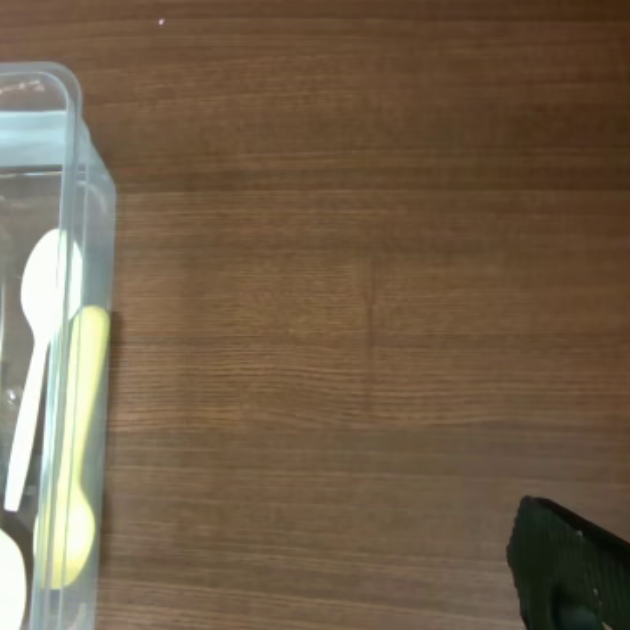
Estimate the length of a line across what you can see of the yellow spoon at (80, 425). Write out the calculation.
Actual span ≈ 15.5 cm
Opposite edges: (70, 582), (89, 307)
Span in the image = sqrt((89 - 70)^2 + (582 - 307)^2) = 276 px
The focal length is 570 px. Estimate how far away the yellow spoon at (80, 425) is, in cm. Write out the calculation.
Depth = focal length * actual span / span in the image = 570 * 15.5 / 276 = 32.0 cm
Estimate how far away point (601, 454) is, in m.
0.313
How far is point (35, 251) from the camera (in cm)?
35.3
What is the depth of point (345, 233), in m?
0.353
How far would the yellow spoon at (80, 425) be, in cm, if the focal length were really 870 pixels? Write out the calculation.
Depth = focal length * actual span / span in the image = 870 * 15.5 / 276 = 48.9 cm
